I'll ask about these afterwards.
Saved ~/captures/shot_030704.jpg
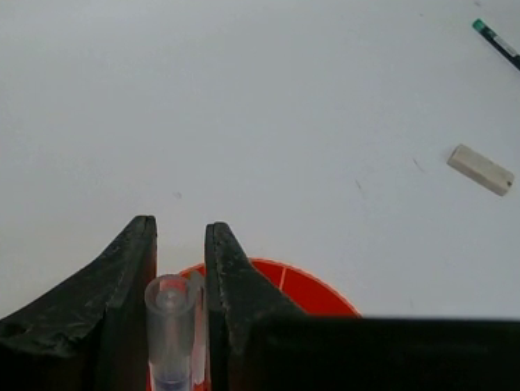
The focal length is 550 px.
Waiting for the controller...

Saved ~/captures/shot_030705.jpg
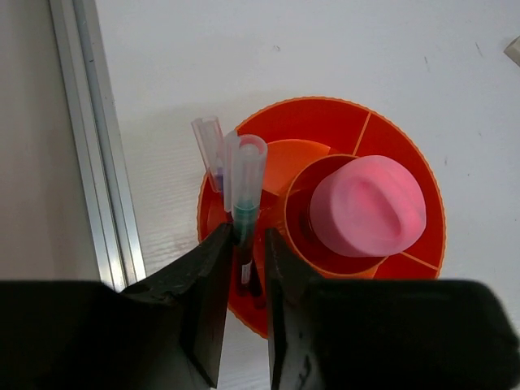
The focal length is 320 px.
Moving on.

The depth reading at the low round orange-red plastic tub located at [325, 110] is 0.20 m.
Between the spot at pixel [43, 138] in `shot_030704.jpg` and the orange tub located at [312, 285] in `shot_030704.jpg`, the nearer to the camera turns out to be the orange tub located at [312, 285] in `shot_030704.jpg`.
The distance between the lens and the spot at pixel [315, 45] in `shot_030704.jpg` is 0.55 m.
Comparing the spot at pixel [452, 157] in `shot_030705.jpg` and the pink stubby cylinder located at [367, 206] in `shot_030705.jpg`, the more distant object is the spot at pixel [452, 157] in `shot_030705.jpg`.
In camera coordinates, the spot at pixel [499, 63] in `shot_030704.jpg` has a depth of 0.60 m.
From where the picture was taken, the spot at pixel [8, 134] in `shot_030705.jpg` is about 0.26 m away.
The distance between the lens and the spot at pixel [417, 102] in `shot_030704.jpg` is 0.54 m.
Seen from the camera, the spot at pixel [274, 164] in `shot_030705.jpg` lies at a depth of 0.25 m.
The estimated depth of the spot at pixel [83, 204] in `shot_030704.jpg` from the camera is 0.41 m.
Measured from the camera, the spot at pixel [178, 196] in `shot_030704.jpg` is 0.43 m away.
